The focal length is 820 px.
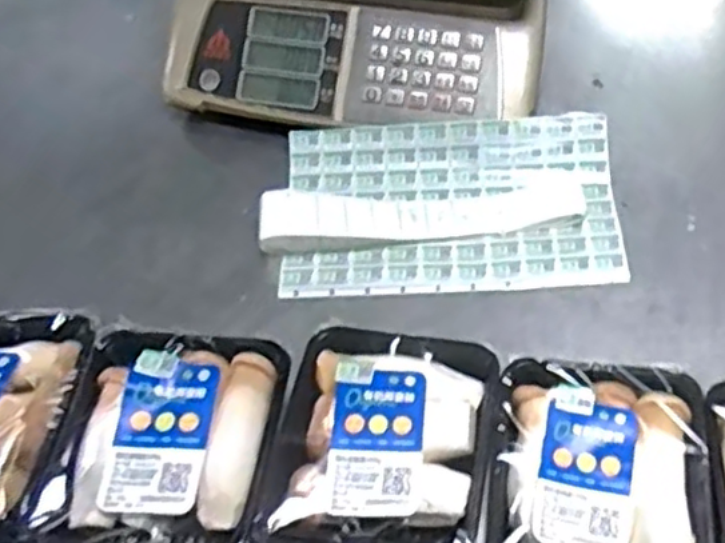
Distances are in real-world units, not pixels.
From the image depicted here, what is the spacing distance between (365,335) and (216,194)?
0.230 meters

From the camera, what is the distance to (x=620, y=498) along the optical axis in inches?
20.08

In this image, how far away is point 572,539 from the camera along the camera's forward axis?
1.629 feet

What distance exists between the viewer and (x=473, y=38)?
0.724 meters

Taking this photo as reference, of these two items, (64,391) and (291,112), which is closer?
(64,391)

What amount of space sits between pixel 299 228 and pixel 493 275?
0.530 ft

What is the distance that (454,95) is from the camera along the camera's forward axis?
2.387ft

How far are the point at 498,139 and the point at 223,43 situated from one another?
267 millimetres

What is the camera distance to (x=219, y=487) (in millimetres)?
549

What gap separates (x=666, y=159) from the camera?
71.1 cm

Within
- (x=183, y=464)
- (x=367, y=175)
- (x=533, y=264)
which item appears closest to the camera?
(x=183, y=464)

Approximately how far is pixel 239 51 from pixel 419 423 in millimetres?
401

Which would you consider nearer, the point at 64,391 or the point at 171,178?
the point at 64,391

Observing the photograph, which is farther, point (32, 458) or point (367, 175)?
point (367, 175)

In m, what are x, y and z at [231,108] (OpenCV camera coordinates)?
(-0.114, -0.148, 0.768)

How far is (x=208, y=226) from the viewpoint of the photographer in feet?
2.404

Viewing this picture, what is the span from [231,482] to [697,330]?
0.356 m

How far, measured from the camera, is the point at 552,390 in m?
0.551

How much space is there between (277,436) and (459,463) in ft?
0.398

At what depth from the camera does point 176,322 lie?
67.7cm

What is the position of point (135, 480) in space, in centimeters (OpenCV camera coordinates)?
(-13.8, 13.1, 55.3)

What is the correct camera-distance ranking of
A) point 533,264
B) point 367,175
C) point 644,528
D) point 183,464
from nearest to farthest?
point 644,528, point 183,464, point 533,264, point 367,175

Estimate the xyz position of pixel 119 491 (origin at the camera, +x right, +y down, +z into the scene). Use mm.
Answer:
(-147, 136, 549)
